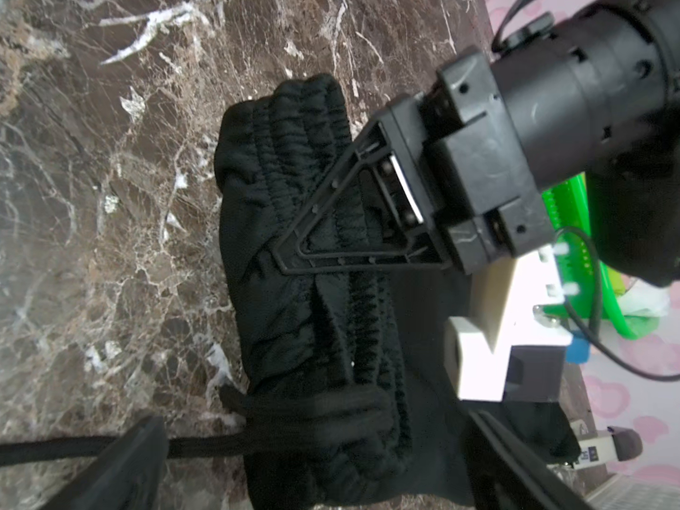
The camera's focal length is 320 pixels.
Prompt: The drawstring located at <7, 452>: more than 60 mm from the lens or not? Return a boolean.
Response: true

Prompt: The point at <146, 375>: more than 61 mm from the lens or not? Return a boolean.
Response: true

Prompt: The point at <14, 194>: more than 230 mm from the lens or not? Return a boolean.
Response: false

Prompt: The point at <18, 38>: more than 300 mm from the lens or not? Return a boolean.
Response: false

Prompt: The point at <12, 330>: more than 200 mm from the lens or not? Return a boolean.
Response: false

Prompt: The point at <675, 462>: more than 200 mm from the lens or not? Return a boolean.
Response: true

